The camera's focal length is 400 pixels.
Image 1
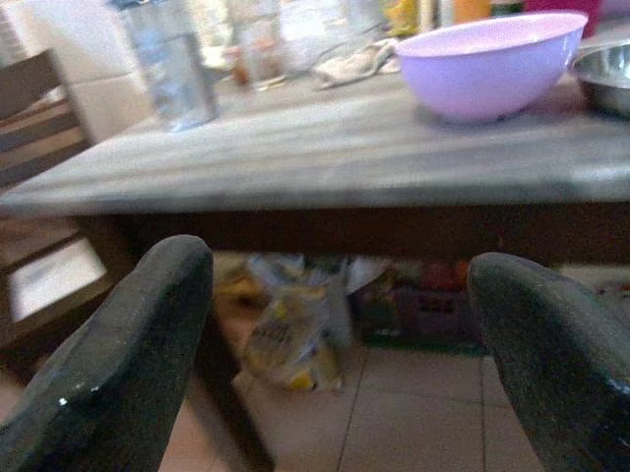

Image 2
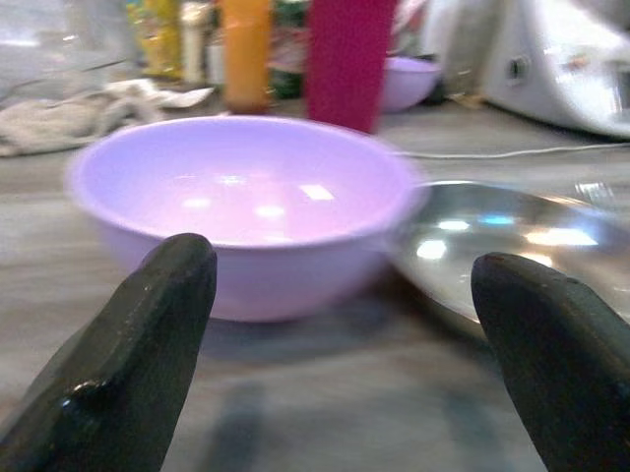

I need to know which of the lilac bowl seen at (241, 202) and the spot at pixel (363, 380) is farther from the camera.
The lilac bowl seen at (241, 202).
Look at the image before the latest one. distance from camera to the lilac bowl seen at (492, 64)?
Approx. 25.8 centimeters.
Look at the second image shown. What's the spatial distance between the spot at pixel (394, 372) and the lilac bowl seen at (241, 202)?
Approx. 12.4 centimeters.
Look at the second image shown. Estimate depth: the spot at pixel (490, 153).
Approx. 43.2 centimeters.
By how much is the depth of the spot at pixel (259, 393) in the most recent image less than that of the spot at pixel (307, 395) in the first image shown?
82.4 centimeters.
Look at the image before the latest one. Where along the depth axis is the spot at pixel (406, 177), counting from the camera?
Approx. 27.6 centimeters.
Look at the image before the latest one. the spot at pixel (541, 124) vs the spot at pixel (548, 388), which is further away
The spot at pixel (541, 124).
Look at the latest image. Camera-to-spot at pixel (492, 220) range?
Approx. 25.4 centimeters.
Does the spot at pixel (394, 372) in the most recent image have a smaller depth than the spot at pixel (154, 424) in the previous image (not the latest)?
No.
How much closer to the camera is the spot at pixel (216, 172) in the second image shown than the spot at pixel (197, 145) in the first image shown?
21.3 centimeters.
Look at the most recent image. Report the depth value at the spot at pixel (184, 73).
Approx. 56.8 centimeters.
